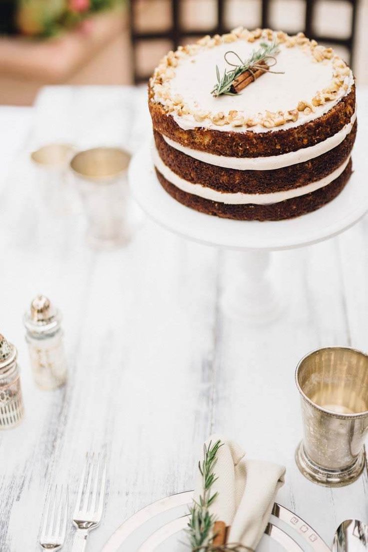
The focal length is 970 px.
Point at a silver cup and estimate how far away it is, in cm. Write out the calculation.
Pixel: (105, 196)
Edge pixels: (96, 147), (115, 247)
Size in the image = √((115 − 96)² + (247 − 147)²) = 102 px
True size ≈ 11.7 cm
Distance from the camera = focal length × true size ÷ size in the image = 970 × 11.7 ÷ 102 = 111.3 cm
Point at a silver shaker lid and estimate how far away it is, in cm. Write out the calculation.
Pixel: (42, 316)
Edge pixels: (40, 295), (44, 333)
Size in the image = √((44 − 40)² + (333 − 295)²) = 38 px
True size ≈ 3.6 cm
Distance from the camera = focal length × true size ÷ size in the image = 970 × 3.6 ÷ 38 = 91.9 cm
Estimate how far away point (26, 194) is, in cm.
122.3
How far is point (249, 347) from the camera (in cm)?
98.7
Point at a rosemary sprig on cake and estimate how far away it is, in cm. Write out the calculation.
Pixel: (245, 69)
Edge pixels: (211, 93), (278, 47)
Size in the image = √((278 − 211)² + (93 − 47)²) = 81 px
True size ≈ 7.8 cm
Distance from the camera = focal length × true size ÷ size in the image = 970 × 7.8 ÷ 81 = 93.4 cm
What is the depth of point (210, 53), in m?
1.016
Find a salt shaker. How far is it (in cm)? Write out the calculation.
Pixel: (45, 344)
Edge pixels: (38, 295), (52, 388)
Size in the image = √((52 − 38)² + (388 − 295)²) = 94 px
True size ≈ 8.9 cm
Distance from the camera = focal length × true size ÷ size in the image = 970 × 8.9 ÷ 94 = 91.8 cm
